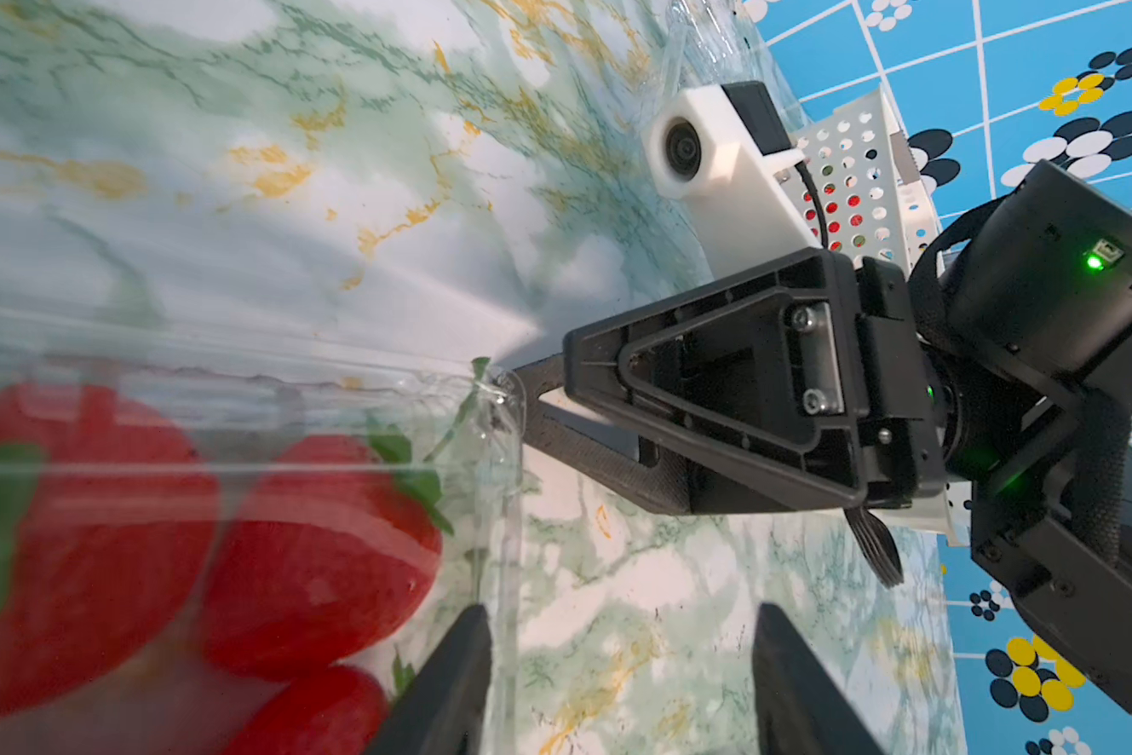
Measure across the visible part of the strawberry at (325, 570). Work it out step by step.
Actual size: about 4.2 cm
Edge pixels: (232, 526), (413, 611)
Apparent size = sqrt((413 - 232)^2 + (611 - 526)^2) = 200 px
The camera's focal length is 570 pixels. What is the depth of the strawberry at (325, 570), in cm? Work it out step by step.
Depth = focal length * actual size / apparent size = 570 * 4.2 / 200 = 12.0 cm
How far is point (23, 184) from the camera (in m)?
0.101
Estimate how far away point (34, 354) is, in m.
0.099
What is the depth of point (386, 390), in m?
0.150
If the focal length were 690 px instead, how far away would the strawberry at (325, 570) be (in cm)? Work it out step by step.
Depth = focal length * actual size / apparent size = 690 * 4.2 / 200 = 14.5 cm
